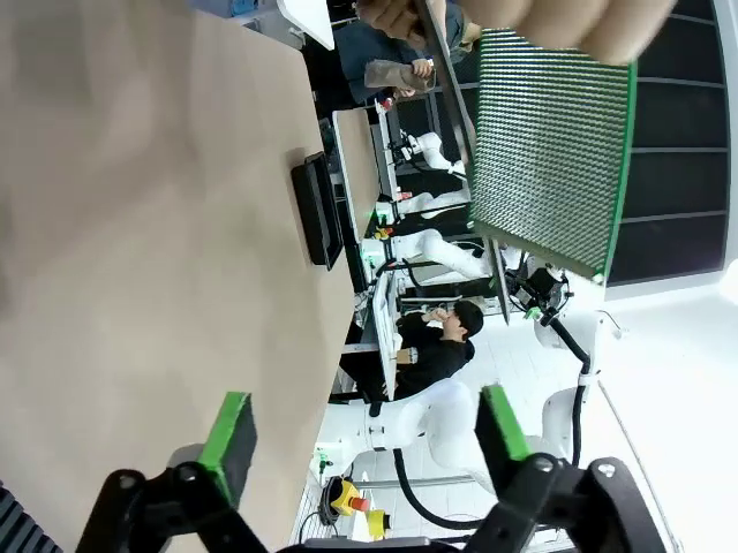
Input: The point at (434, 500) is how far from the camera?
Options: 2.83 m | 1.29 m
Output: 2.83 m
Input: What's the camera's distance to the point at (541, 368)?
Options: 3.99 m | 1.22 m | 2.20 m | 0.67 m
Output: 3.99 m
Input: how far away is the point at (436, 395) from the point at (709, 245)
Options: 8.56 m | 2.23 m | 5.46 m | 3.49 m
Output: 5.46 m
